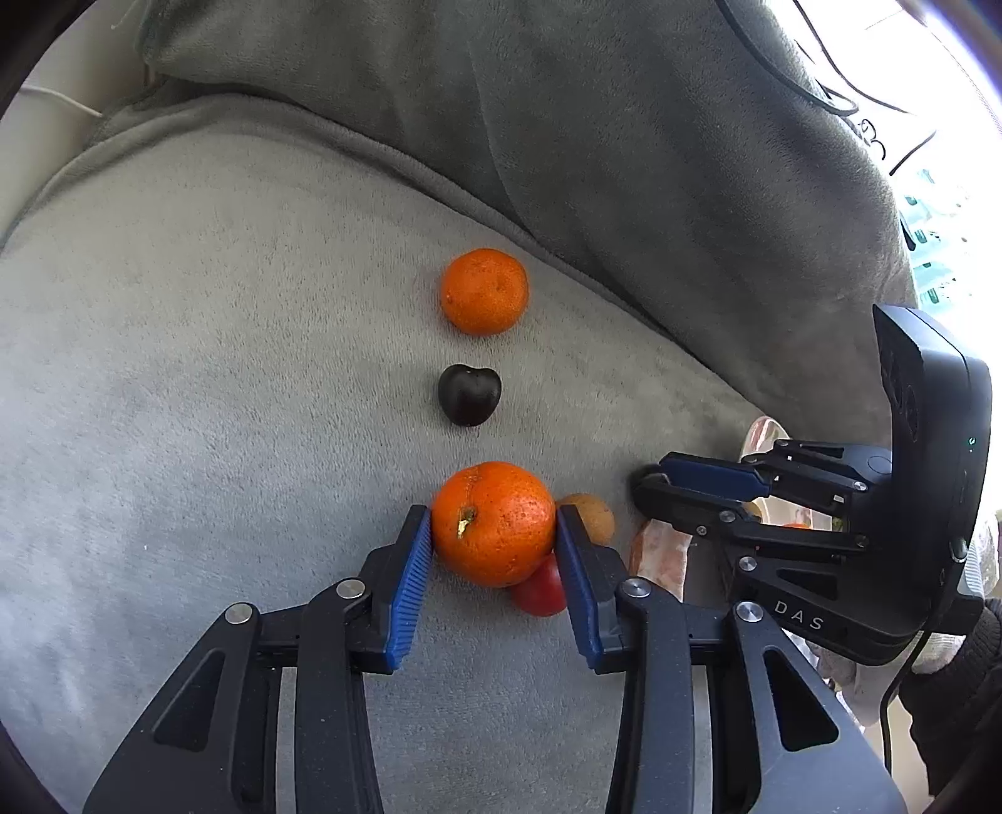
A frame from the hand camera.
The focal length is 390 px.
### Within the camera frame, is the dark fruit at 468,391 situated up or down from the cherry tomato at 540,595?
Up.

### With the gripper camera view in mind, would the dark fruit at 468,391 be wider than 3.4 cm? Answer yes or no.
No.

